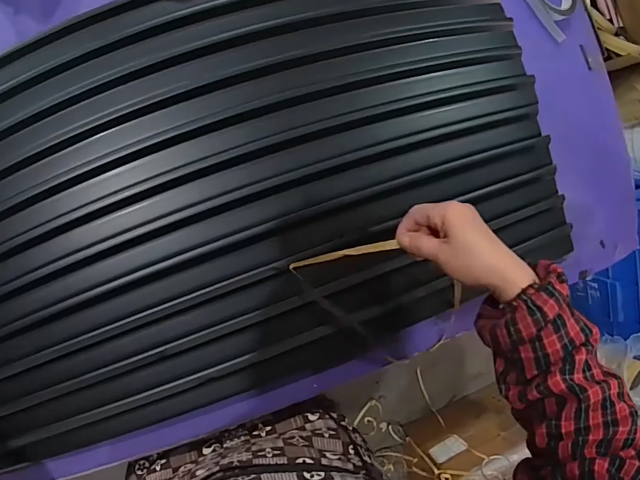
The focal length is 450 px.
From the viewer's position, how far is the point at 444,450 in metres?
1.120

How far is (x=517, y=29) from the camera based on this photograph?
0.506 meters

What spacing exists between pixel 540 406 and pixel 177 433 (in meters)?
0.368

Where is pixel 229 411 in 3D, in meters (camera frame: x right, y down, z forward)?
(-0.097, 0.185, 0.457)

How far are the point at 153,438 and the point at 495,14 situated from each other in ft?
2.146

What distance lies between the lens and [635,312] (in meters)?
1.094

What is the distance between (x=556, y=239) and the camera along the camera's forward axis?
53.8 cm

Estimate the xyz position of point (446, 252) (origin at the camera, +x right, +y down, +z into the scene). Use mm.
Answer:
(104, 9, 362)

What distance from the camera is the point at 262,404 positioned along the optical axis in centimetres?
47.0

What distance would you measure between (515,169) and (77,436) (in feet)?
1.966

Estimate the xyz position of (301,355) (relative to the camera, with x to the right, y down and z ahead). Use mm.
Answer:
(-18, 121, 464)

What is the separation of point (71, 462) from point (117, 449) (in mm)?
63

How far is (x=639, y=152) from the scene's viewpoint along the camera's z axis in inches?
44.99

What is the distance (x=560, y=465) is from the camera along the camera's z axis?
0.273 metres

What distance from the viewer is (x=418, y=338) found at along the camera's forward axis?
513 mm

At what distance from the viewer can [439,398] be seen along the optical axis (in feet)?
4.290

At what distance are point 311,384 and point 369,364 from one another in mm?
69
